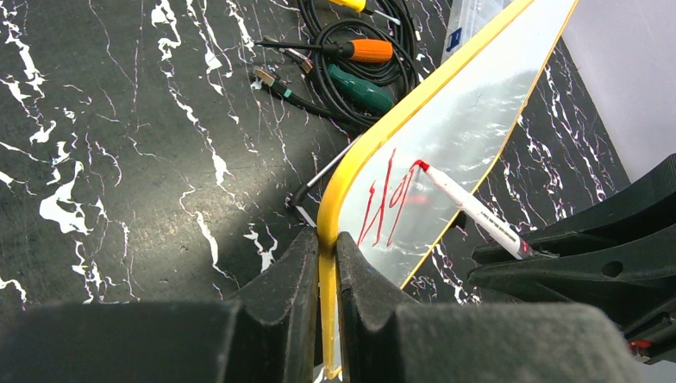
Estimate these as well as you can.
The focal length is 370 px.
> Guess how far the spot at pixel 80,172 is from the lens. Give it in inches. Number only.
11.4
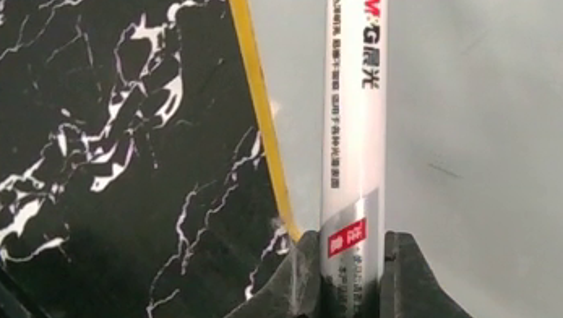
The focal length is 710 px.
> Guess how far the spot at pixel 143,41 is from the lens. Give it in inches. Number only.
15.2
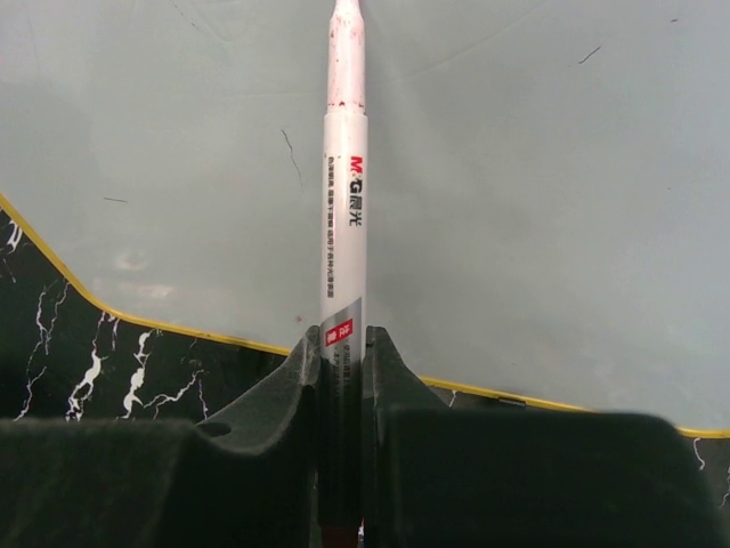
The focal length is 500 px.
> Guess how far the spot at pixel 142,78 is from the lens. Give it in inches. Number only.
5.9
